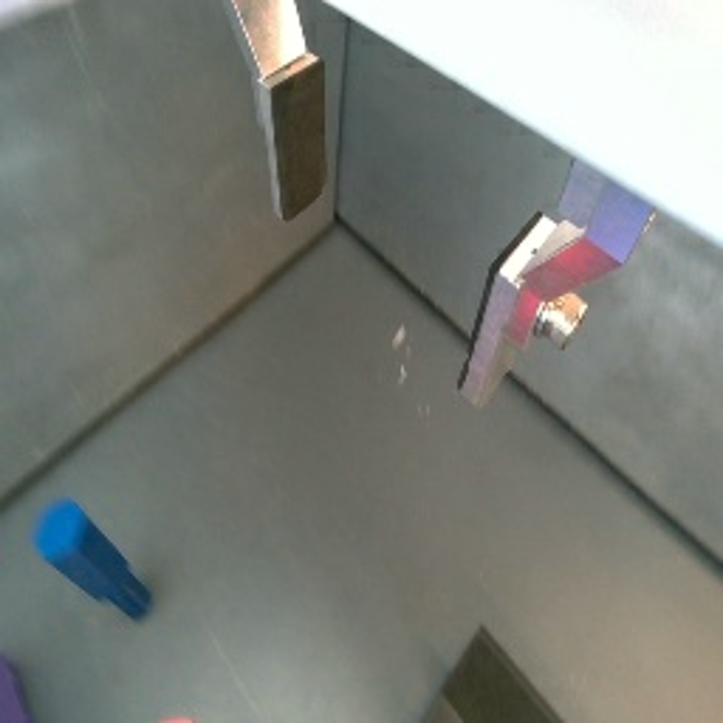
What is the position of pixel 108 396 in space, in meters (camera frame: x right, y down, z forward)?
(-0.188, 0.019, 0.338)

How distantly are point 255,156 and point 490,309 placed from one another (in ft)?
1.07

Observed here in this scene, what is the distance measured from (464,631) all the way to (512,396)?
0.477 feet

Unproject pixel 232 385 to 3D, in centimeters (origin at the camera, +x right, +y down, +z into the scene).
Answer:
(-9.7, 1.3, 36.0)

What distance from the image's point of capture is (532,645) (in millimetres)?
271

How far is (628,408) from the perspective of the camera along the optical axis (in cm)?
31.5

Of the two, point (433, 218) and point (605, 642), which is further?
point (433, 218)

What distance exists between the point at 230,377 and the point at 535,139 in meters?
0.27

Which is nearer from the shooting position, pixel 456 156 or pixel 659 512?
pixel 659 512

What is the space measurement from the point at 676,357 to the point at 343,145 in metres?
0.31

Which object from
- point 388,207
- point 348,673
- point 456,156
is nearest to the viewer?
point 348,673

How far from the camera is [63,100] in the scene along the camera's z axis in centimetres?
30.1

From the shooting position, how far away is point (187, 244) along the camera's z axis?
365 millimetres

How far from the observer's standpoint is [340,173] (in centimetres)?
44.1

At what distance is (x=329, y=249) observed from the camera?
1.422ft

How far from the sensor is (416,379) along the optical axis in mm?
363

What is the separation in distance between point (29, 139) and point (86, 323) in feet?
0.32

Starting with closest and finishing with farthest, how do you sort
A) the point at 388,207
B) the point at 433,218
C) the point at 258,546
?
the point at 258,546, the point at 433,218, the point at 388,207

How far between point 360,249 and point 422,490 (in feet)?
0.64

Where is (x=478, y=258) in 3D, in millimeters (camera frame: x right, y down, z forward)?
(104, -66, 367)

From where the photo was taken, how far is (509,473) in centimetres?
32.5

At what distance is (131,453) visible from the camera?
331 mm

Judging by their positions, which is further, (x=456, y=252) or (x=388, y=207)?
(x=388, y=207)
